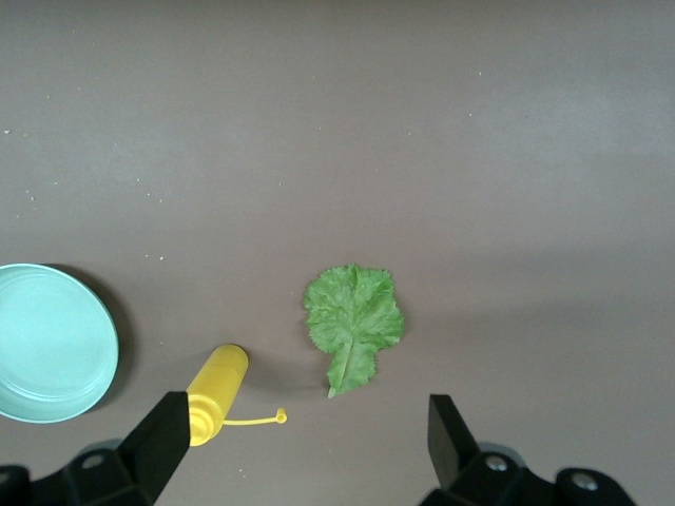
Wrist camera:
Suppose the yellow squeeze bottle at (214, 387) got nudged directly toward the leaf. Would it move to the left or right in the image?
Right
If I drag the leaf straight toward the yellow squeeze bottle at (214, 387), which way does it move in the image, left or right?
Left
